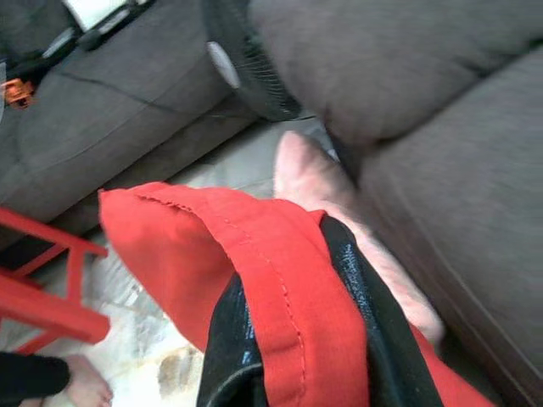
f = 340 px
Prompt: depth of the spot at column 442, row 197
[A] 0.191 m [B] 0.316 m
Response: [B]

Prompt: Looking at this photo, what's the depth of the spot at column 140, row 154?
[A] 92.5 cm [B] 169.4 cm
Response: [A]

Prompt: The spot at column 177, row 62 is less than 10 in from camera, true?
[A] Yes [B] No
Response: [B]

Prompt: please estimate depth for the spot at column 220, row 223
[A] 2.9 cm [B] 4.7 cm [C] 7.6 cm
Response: [C]

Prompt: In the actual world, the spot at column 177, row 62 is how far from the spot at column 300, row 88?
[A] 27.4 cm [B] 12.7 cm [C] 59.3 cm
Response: [C]

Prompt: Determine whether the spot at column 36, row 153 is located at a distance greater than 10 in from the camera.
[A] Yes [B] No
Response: [A]

